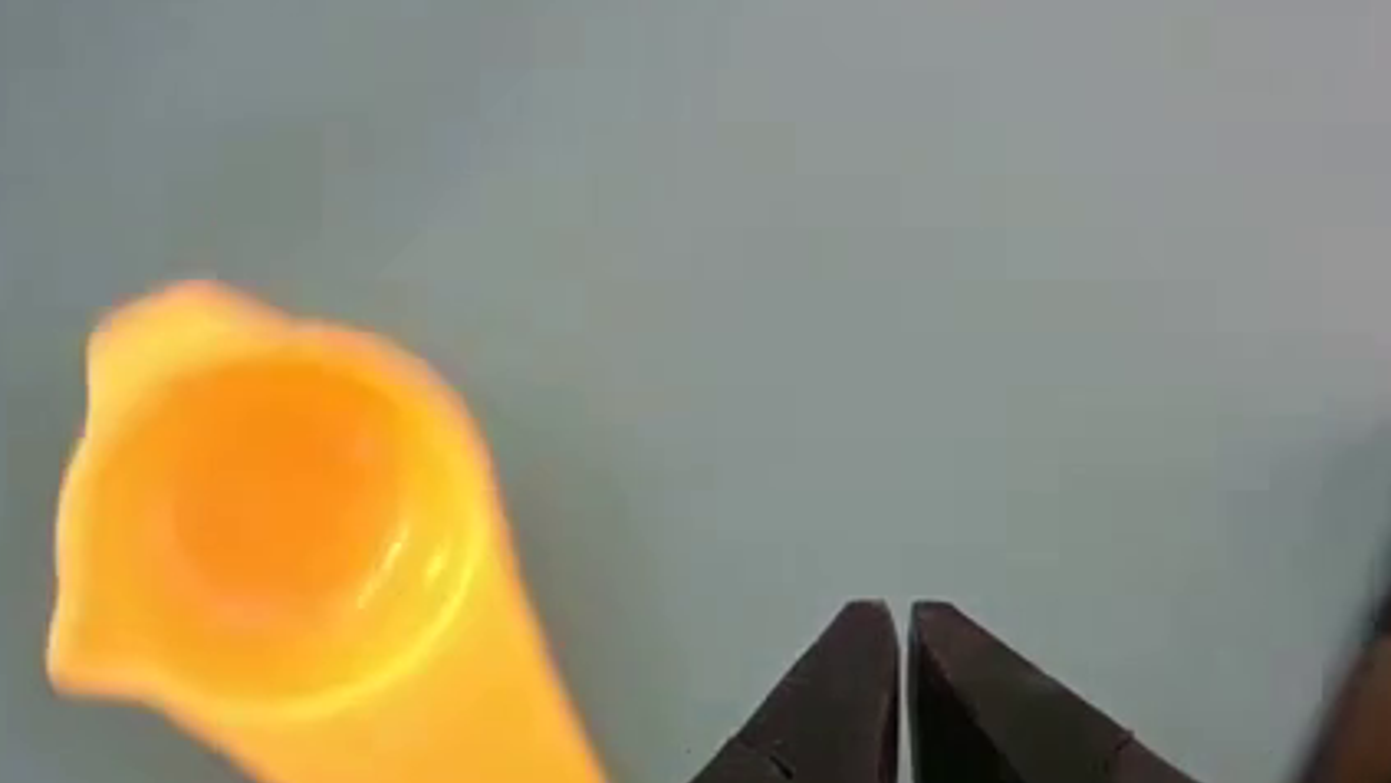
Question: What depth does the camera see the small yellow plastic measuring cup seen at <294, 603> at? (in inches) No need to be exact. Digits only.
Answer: 6

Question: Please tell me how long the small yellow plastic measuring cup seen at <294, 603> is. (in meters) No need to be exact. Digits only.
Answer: 0.09

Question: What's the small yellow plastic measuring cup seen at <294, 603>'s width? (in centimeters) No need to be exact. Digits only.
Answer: 6

